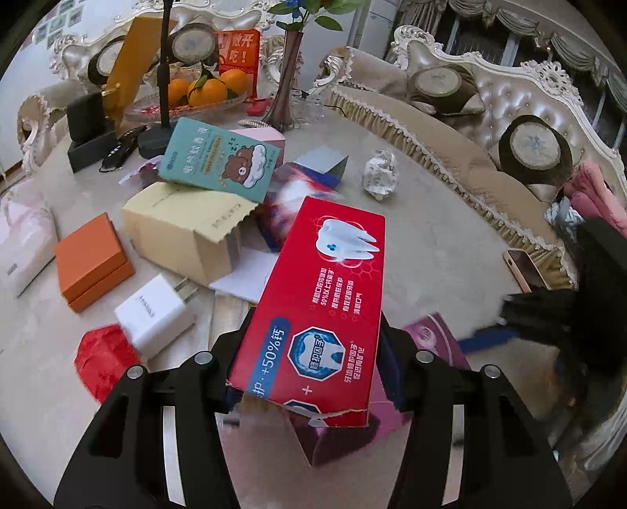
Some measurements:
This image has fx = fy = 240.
estimated depth of the long red cardboard toothpaste box @ <325, 309>: 0.087m
z offset the point at <363, 74> from the point at <484, 289>: 0.827m
measured depth of the point at <306, 390>: 0.067m
lens-to-point at <451, 265> distance: 0.238m
